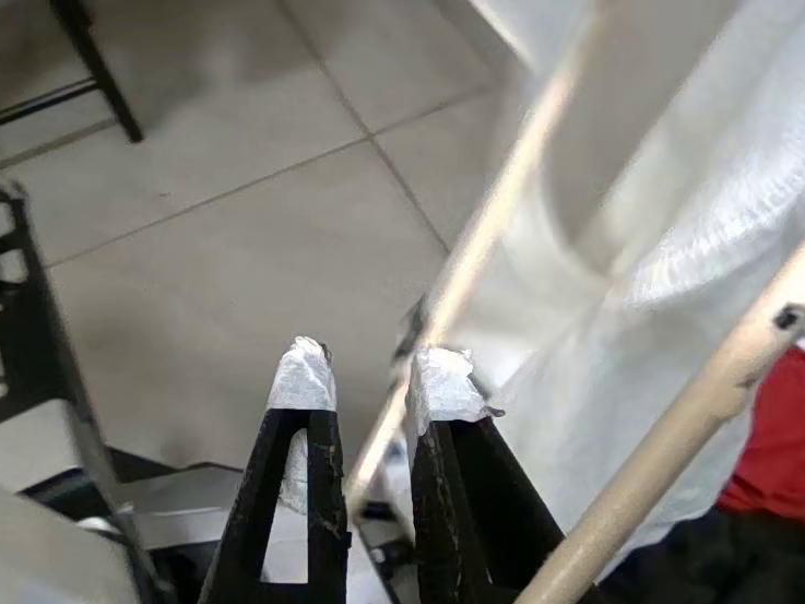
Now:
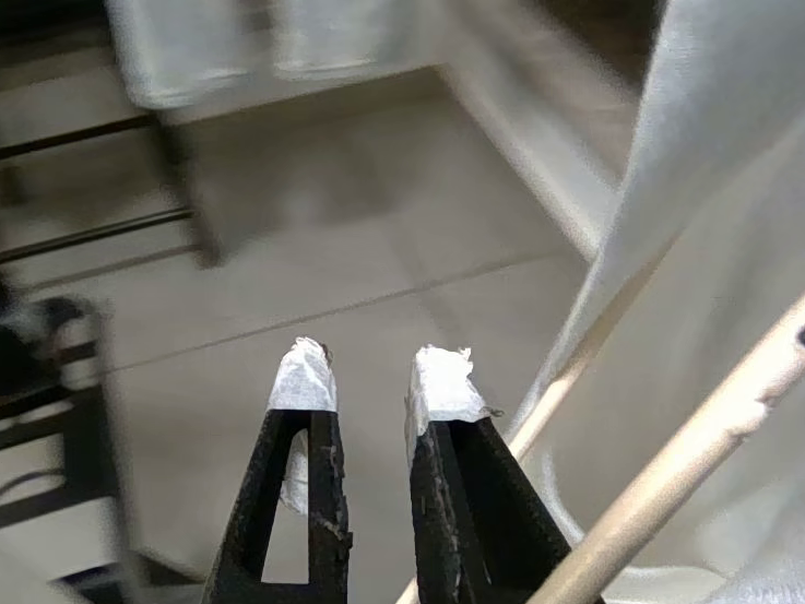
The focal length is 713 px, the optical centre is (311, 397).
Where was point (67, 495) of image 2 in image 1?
[15, 402]
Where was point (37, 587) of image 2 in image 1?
[1, 503]
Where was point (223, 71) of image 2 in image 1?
out of view
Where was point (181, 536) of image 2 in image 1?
[147, 427]
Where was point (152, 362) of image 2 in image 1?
[88, 251]
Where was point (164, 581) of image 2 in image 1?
[135, 476]
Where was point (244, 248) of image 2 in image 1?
[169, 116]
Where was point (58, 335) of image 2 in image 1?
out of view
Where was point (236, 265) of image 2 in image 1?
[164, 136]
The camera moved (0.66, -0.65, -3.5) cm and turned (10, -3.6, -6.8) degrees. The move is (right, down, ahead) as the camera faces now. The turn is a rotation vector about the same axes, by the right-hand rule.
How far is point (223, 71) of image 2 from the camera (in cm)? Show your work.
Match in image 1: out of view, so can't triangulate
Depth by eye ≈ 99.2 cm
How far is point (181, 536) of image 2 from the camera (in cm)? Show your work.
Match in image 1: (147, 427)
Lens distortion: small
With the camera's turn undone = (147, 427) rotated by (-10, 3.6, 6.8) degrees = (181, 535)
Shift in y = 535 − 536 = -1 px, too small to triangulate
Depth by eye ≈ 102.2 cm
